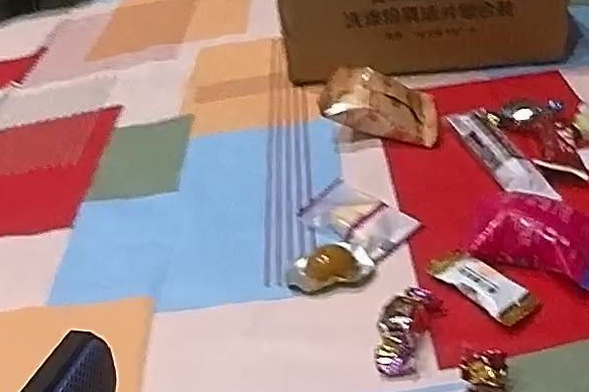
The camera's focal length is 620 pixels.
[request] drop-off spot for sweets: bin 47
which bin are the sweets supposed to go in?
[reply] bin 47
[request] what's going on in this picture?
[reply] a bunch of wrapped sweets and snacks are scattered on a colorful patchwork-patterned cloth, with a cardboard box behind them.
[request] The object at [383, 105] less wide than 2 cm? (yes/no)
[reply] No
[request] Which has more distance from the camera: the object at [383, 105] or the purple-and-silver twisted candy at [401, 332]? Tell me briefly.
[reply] The object at [383, 105] sits farther back.
[request] The small white-and-gold wrapped bar at [481, 286] — depth? Measure in centimetres. Tell me briefly.
[reply] Roughly 30.0 cm.
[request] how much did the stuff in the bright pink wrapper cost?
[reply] i can't tell the price from the photo.
